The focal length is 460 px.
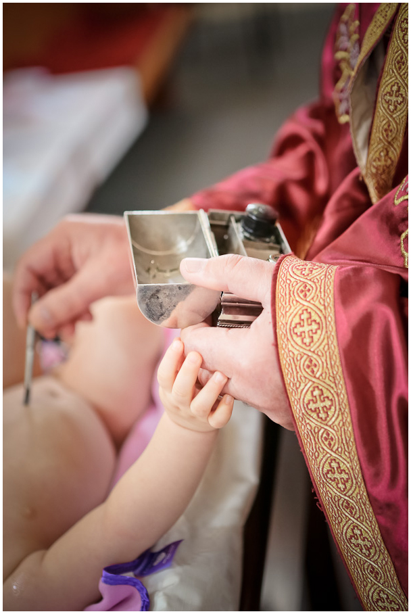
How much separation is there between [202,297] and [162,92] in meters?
1.34

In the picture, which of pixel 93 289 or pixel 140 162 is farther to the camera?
pixel 140 162

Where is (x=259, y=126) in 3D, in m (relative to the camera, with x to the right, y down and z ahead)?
(0.15, -0.51, 1.29)

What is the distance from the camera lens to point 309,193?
0.60 meters

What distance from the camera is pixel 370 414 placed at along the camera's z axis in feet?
1.02

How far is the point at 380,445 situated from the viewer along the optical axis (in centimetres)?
31

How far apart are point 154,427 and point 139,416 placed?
104 millimetres

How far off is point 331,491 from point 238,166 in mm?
984

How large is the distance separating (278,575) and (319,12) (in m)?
1.76

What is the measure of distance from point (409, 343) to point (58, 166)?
1.06m

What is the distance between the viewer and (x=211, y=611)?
424 mm

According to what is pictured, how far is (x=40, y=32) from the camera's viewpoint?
1757mm

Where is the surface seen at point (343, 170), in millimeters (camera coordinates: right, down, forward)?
(163, -162, 547)

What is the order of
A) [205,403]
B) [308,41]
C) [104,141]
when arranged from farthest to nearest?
[308,41] → [104,141] → [205,403]

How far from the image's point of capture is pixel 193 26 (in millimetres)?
1700

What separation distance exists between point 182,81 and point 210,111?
0.76ft

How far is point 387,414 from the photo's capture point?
12.1 inches

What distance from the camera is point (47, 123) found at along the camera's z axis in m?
1.32

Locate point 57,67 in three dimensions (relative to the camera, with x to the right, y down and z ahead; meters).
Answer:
(-0.52, -0.85, 1.63)

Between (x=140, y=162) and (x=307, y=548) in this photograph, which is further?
(x=140, y=162)

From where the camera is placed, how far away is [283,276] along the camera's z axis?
328mm

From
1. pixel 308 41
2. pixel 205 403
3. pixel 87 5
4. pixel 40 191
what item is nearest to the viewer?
pixel 205 403

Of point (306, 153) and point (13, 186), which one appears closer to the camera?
point (306, 153)
